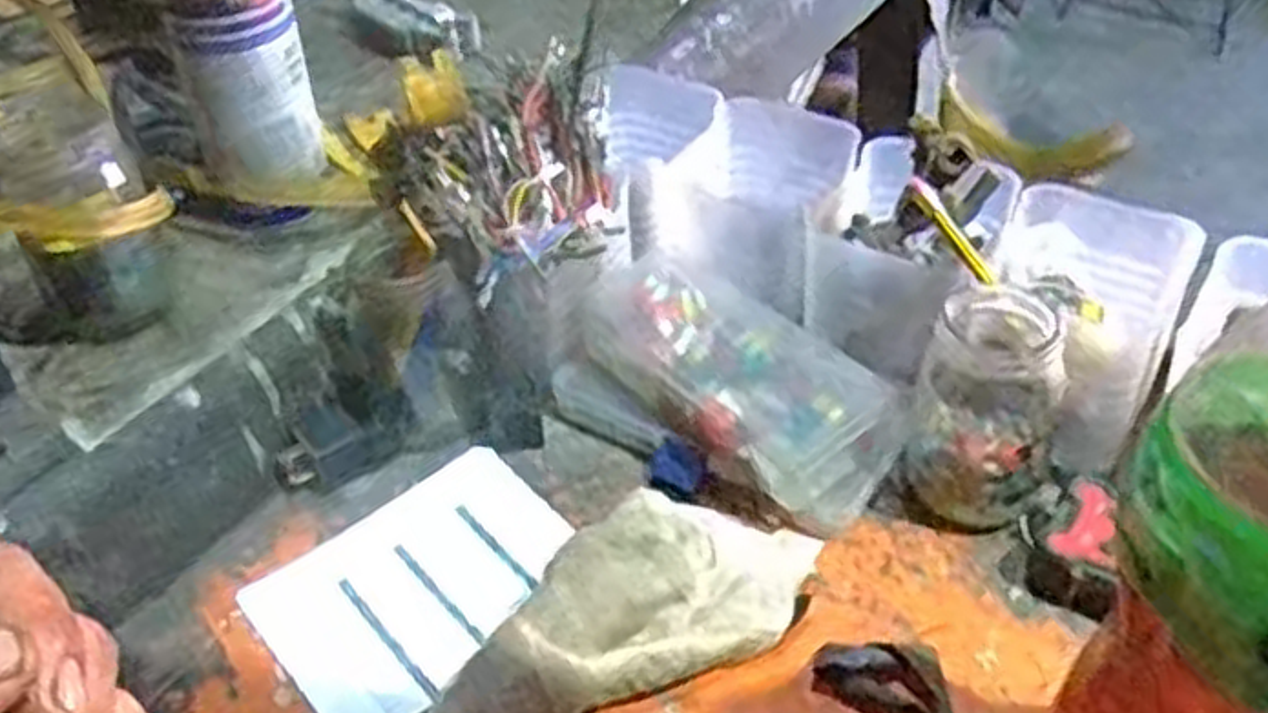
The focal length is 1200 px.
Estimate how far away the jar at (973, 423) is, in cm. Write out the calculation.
Opposite edges: (1013, 286), (955, 530)
Physical size ≈ 11.4 cm
Size in the image = sqrt((1013 - 955)^2 + (530 - 286)^2) = 251 px
Distance = focal length * physical size / size in the image = 1200 * 11.4 / 251 = 54.5 cm
